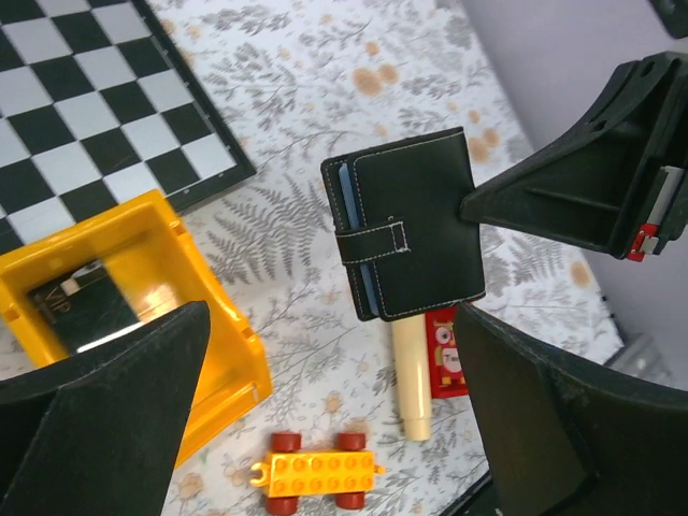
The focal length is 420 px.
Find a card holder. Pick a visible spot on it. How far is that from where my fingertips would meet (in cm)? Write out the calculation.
Where the fingertips would meet: at (330, 313), depth: about 14.9 cm
Card holder: at (406, 187), depth: about 24.4 cm
Ahead = object depth - fingertip depth = 24.4 - 14.9 = 9.5 cm
Right of the fingertips: about 4.3 cm
Down from the fingertips: about -6.1 cm
Straight-line distance = sqrt(ahead^2 + right^2 + down^2) = sqrt(9.5^2 + 4.3^2 + (-6.1)^2) = 12.1 cm
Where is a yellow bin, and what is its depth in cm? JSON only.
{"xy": [140, 239], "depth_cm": 35.1}
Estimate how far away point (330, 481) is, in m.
0.35
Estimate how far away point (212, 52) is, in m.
0.44
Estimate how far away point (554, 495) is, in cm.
8.4
